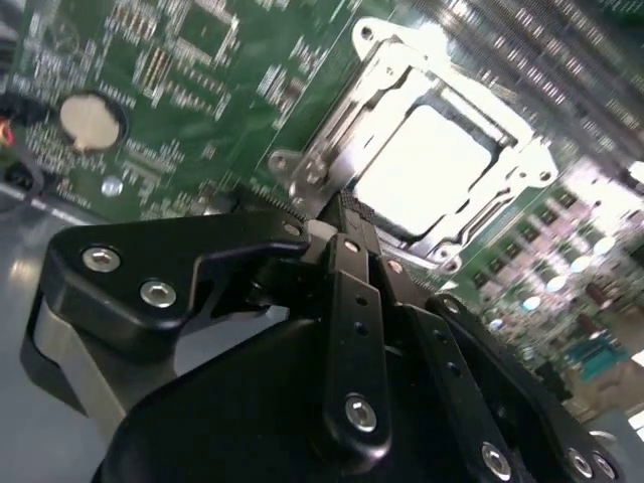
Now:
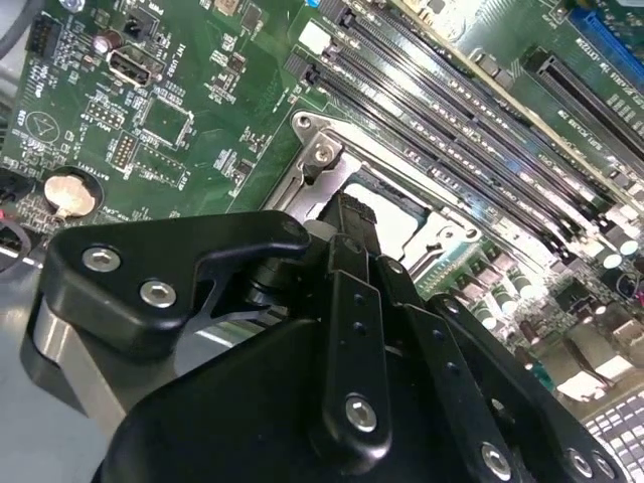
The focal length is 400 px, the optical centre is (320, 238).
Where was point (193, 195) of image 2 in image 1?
[232, 126]
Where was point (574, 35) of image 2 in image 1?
out of view
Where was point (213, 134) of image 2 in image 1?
[260, 47]
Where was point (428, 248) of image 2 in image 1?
[495, 193]
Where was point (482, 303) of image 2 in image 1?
[547, 261]
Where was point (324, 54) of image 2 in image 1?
out of view
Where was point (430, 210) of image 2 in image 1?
[502, 146]
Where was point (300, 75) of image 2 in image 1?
out of view
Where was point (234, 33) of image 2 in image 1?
out of view
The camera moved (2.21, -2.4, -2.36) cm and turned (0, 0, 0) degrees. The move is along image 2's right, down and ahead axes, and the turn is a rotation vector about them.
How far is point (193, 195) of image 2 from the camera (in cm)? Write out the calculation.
In image 1: (232, 126)
Lens distortion: small
Corrected for the turn = (232, 126) rotated by (0, 0, 0) degrees = (232, 126)
Disparity in y = 126 - 195 = -69 px
Pixels from centre = 126 - 238 = -112 px
Depth = (focal length * move down - pixels from centre * move ahead) / disparity = (400 * (-2.4) - (-112) * (-2.36)) / (-69) = (-960 - 264.32) / (-69) = -1224.32 / (-69) = 17.7 cm
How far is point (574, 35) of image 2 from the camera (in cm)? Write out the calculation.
In image 1: out of view, so can't triangulate
Depth by eye ~ 14.5 cm
